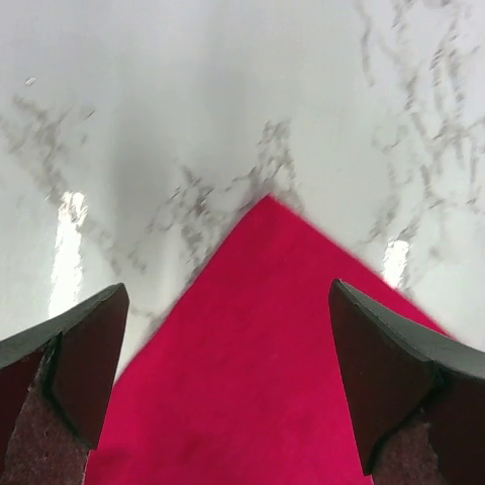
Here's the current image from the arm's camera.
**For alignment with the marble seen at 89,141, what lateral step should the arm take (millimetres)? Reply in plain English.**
Laterally, the marble seen at 89,141 lies away from the gripper tips by 61 millimetres left.

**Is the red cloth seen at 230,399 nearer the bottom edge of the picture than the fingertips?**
Yes.

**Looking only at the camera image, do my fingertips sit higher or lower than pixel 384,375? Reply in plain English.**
The fingertips are higher in the camera image.

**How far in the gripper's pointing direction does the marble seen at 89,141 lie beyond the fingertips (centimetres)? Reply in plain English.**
In the gripper's forward direction, the gap from the tips to the marble seen at 89,141 measures 6.5 centimetres.

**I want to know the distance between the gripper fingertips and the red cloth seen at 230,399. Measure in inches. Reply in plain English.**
The gap from the gripper tips to the red cloth seen at 230,399 is around 3.4 inches.

